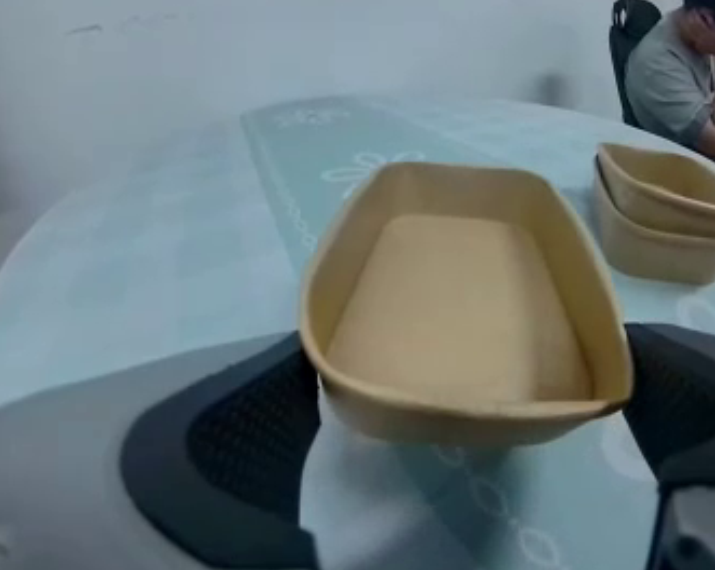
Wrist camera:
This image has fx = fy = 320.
What's the camera's distance to the surface at (625,208)? Use meters. Roughly is fine.
0.17 m
Which one is deeper in the image, the surface at (482,9) or the surface at (651,337)?
the surface at (482,9)
Is the surface at (510,59) in excess of 2 m from the lens?
no
The surface at (525,398): more than 0.048 m from the lens or not?
yes
